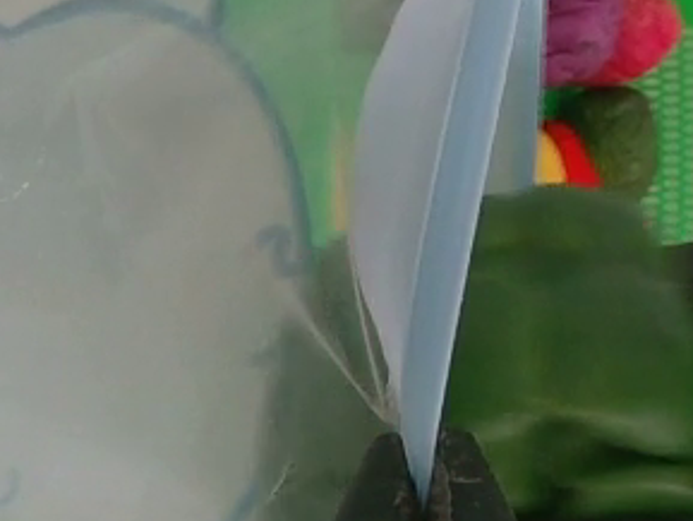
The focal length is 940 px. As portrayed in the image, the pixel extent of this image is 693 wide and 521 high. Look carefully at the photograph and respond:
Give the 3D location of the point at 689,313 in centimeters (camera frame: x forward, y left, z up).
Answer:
(14.2, -5.2, -0.8)

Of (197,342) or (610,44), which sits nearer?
(197,342)

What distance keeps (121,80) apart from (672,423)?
228 millimetres

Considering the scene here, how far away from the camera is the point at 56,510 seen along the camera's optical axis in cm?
29.9

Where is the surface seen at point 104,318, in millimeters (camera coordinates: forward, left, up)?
(303, 75, -17)

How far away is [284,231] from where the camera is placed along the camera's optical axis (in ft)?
1.040

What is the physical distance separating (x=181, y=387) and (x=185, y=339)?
1.5cm

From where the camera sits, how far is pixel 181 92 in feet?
1.029

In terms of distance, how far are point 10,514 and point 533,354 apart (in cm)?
21.5

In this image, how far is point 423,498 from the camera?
0.084m

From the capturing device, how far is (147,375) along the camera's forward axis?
12.07 inches

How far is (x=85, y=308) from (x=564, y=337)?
0.659ft

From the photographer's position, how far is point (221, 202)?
1.026ft

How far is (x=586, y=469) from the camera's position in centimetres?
12.8

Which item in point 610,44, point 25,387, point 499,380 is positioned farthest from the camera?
point 610,44

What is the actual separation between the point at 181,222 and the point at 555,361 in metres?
0.197

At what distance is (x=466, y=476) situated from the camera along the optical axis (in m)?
0.083

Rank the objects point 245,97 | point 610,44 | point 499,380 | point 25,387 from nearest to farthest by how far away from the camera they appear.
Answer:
point 499,380
point 25,387
point 245,97
point 610,44

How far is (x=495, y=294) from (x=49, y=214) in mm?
196

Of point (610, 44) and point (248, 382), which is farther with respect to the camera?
point (610, 44)

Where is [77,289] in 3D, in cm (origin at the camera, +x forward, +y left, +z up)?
(30.0, 8.3, -0.8)

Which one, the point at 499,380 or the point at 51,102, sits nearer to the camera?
the point at 499,380

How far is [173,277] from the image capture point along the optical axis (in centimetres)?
30.9
